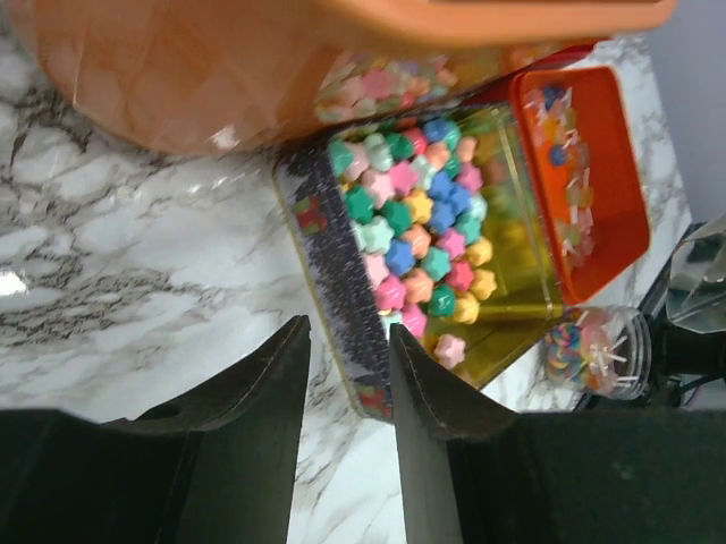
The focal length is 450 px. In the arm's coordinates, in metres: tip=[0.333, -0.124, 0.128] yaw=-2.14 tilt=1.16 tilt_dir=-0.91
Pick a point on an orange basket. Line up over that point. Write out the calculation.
Orange basket: at (621, 231)
Spot straight below the gripper: (231, 340)
Offset right in the image ~ 0.397 m
Offset up in the image ~ 0.118 m
Image right, in the arm's axes = (cos(yaw), sin(yaw)) = (cos(-2.14), sin(-2.14)) = (-0.539, -0.842)
Image up, in the arm's axes = (-sin(yaw), cos(yaw)) = (0.842, -0.539)
Move = offset right * image right + offset up * image up = 0.397 * (-0.539, -0.842) + 0.118 * (0.842, -0.539) = (-0.115, -0.398) m
Target = tip + move = (0.333, -0.124) + (-0.115, -0.398) = (0.218, -0.522) m
Length of the move = sqrt((-0.115)**2 + (-0.398)**2) = 0.414 m
Lined up before the move (within 0.02 m)? 0.414 >= 0.02, so no
